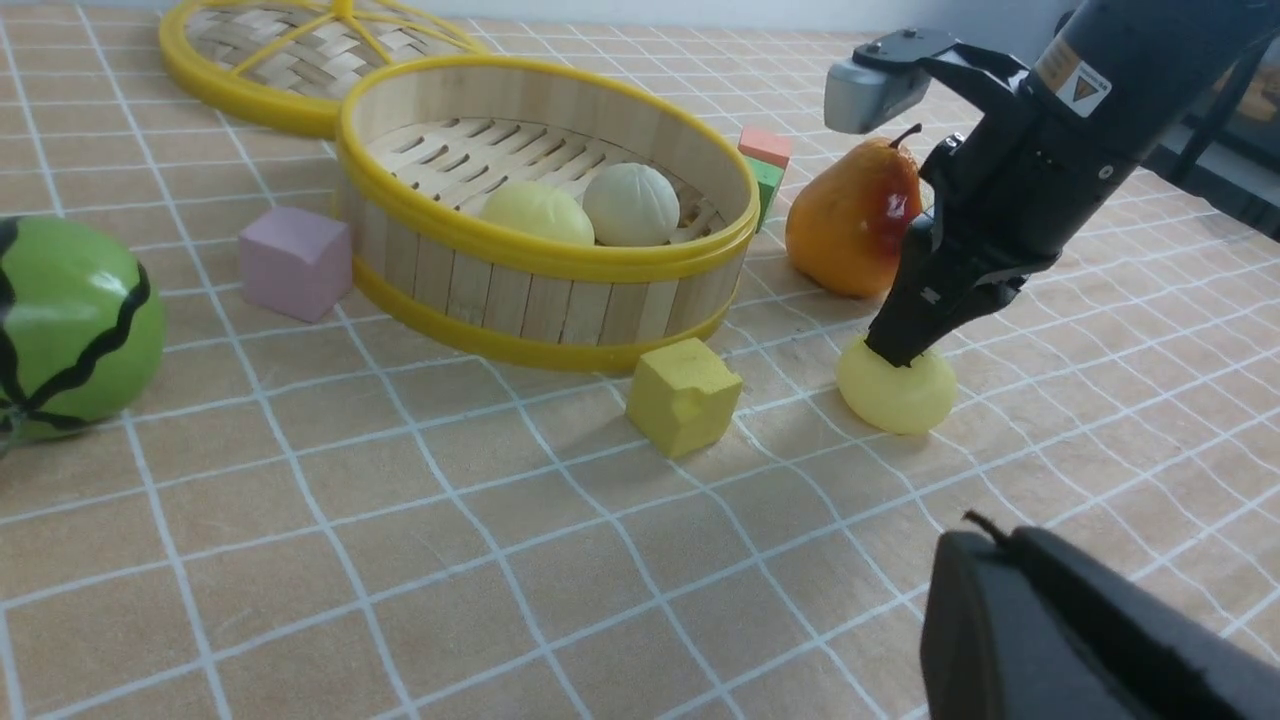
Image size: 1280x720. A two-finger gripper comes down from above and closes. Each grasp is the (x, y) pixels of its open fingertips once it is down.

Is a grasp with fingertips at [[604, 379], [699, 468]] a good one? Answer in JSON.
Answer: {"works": true}

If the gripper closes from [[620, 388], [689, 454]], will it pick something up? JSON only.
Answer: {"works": true}

